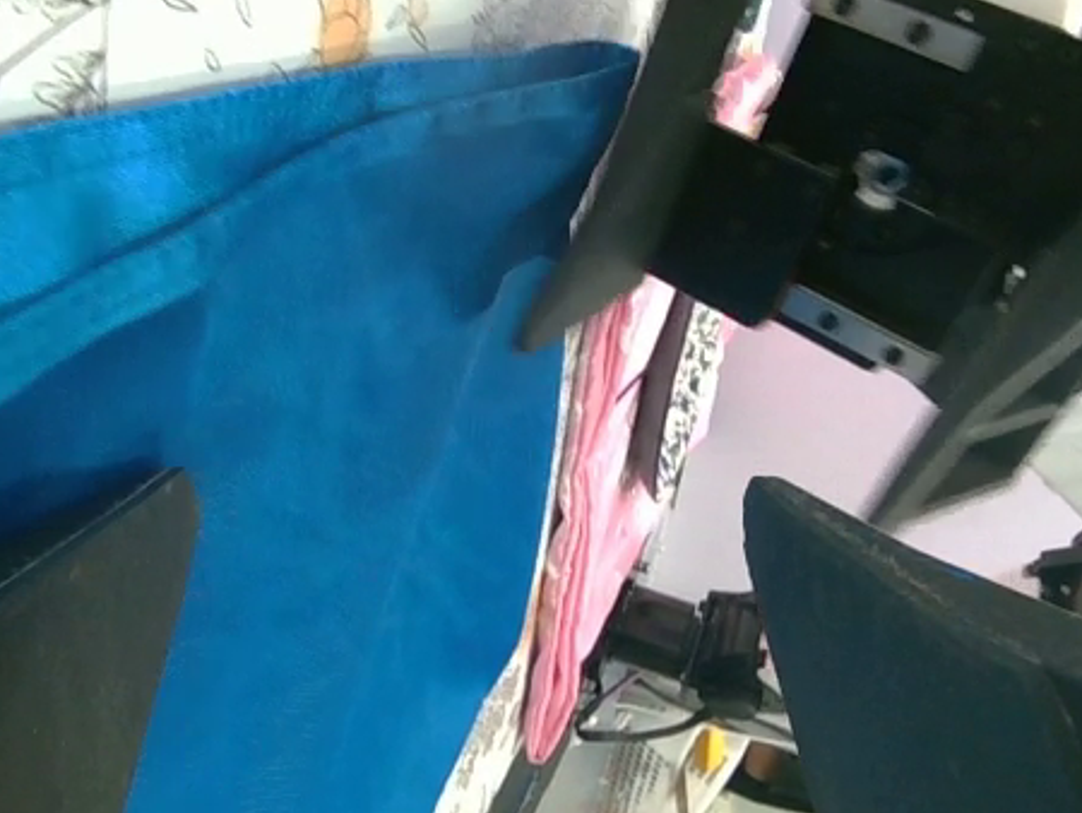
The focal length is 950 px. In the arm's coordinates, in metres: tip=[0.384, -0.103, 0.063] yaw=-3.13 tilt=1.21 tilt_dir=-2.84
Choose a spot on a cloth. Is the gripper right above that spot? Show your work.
Cloth: pixel (265, 287)
Spot straight below the gripper: (231, 429)
Gap right in the image ≈ 0.013 m
Gap up in the image ≈ 0.022 m
Image right, in the arm's axes = (cos(yaw), sin(yaw)) = (cos(-3.13), sin(-3.13)) = (-1.000, -0.012)
Image up, in the arm's axes = (-sin(yaw), cos(yaw)) = (0.012, -1.000)
Move = gap right × image right + gap up × image up = 0.013 × (-1.000, -0.012) + 0.022 × (0.012, -1.000) = (-0.013, -0.022) m
Target = tip + move = (0.384, -0.103) + (-0.013, -0.022) = (0.371, -0.125) m
Distance to move = √((-0.013)² + (-0.022)²) = 0.026 m
Lined up (within 0.02 m)? 0.026 ≥ 0.02, so no
